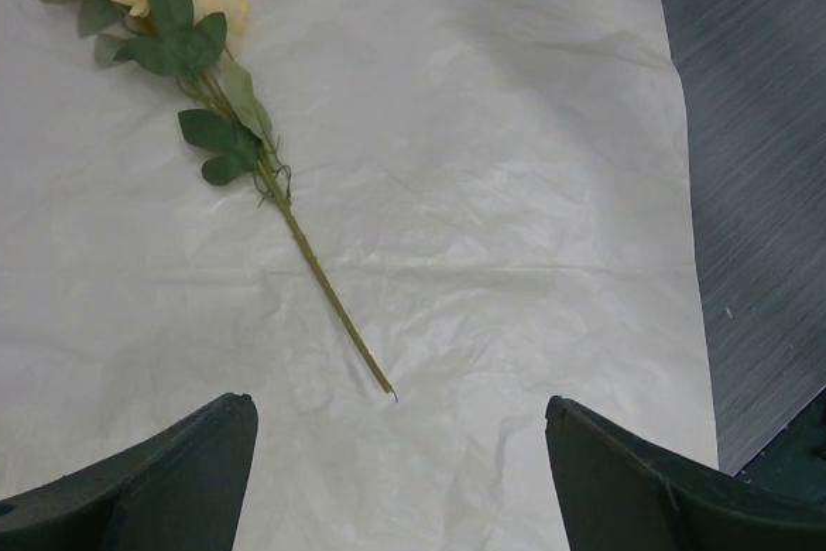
the paper at (485, 147) forward offset from the fingertips along the tool axis (cm): 31.8
left or right from the fingertips to the paper at (485, 147): right
